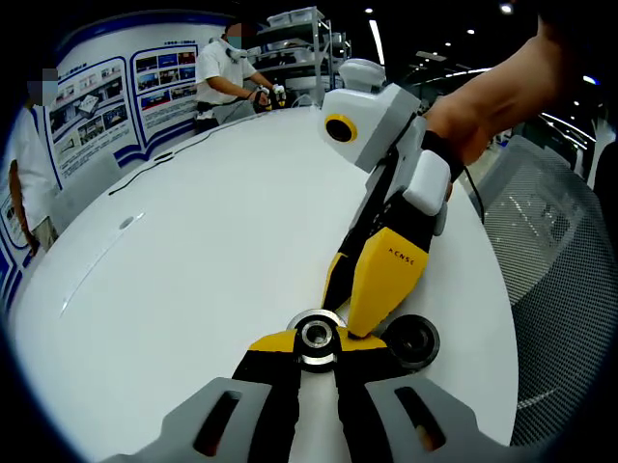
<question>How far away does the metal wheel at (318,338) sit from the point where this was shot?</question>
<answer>0.128 m</answer>
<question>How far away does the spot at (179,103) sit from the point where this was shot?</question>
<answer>1.569 m</answer>
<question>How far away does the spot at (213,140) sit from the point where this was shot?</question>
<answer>0.698 m</answer>
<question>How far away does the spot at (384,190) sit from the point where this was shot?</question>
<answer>0.146 m</answer>
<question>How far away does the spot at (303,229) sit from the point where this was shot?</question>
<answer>0.232 m</answer>
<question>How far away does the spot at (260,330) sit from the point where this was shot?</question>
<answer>0.143 m</answer>
